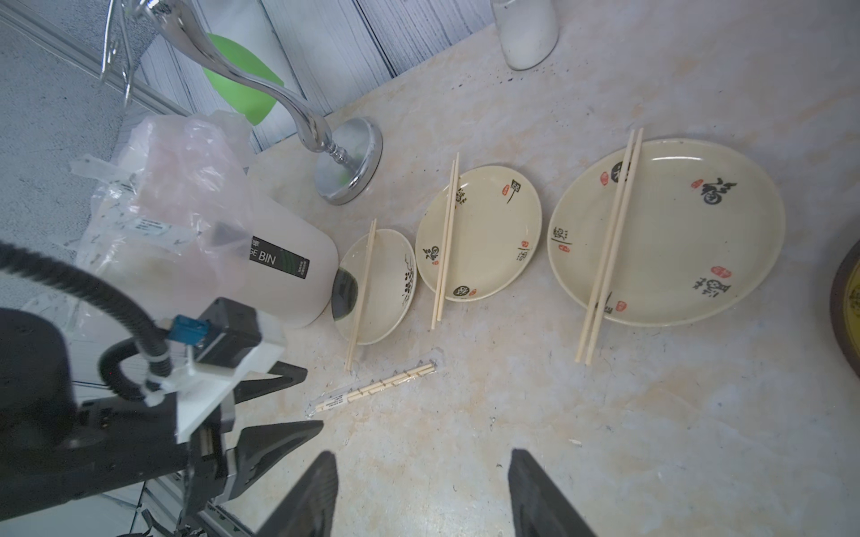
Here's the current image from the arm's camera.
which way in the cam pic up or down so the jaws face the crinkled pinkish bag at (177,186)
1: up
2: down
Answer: 1
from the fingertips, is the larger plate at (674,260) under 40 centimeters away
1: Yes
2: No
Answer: 1
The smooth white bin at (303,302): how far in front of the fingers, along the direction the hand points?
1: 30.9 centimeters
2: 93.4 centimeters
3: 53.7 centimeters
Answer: 1
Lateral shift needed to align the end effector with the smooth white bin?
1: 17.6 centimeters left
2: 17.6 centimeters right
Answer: 1
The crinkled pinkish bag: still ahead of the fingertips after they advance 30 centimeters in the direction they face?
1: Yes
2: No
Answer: 2
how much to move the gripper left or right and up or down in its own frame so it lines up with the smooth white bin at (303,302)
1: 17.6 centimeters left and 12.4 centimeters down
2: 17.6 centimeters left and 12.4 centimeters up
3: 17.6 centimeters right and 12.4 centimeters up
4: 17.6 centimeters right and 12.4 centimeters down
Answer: 1
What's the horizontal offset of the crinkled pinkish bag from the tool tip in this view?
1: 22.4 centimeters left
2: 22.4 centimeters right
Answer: 1
